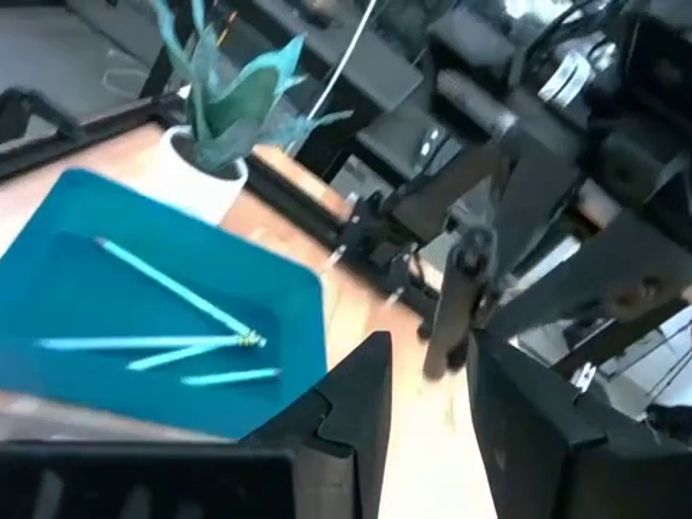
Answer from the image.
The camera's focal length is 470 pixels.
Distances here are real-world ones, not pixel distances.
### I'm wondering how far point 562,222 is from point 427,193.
about 16.3 in

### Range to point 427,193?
about 23.3 in

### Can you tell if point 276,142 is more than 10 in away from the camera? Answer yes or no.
yes

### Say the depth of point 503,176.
about 6.9 in

